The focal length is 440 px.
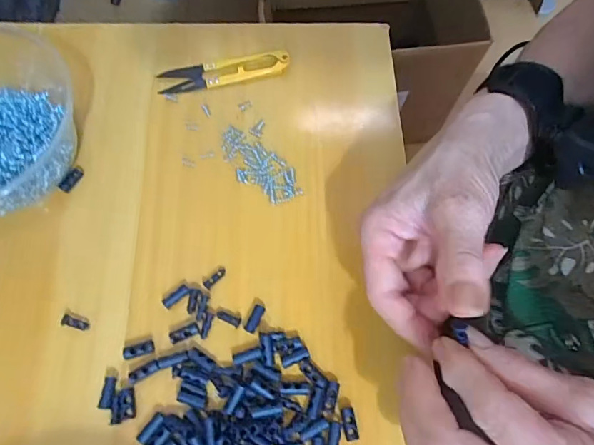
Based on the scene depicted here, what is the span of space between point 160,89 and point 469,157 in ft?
0.806

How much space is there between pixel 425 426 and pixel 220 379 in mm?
131

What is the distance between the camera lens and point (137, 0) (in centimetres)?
110.8

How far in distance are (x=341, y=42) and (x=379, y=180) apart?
0.135 metres

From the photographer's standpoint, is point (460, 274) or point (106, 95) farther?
point (106, 95)

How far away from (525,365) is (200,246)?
0.696 ft

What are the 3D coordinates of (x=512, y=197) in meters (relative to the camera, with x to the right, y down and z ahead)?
(0.182, -0.021, 0.369)

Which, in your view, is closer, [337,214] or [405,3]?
[337,214]

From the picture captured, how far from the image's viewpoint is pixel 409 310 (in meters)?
0.242

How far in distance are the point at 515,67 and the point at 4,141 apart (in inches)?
13.90

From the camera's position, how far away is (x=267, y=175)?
12.67 inches

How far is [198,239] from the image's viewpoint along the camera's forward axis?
12.36 inches

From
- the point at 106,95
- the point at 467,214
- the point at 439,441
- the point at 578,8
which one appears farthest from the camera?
the point at 106,95

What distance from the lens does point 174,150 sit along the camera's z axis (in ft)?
1.096

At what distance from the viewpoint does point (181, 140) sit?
334mm

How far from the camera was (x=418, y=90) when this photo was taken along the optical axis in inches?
29.62

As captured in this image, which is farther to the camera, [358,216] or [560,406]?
[358,216]

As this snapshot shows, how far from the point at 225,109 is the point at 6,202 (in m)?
0.167

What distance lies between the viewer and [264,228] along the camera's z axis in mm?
311

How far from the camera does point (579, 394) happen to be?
189mm

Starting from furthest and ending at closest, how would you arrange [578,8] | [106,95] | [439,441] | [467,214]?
[106,95] → [578,8] → [467,214] → [439,441]

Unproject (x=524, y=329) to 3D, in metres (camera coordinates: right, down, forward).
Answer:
(0.168, 0.079, 0.322)

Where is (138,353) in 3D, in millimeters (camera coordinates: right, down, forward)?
(-99, 82, 272)
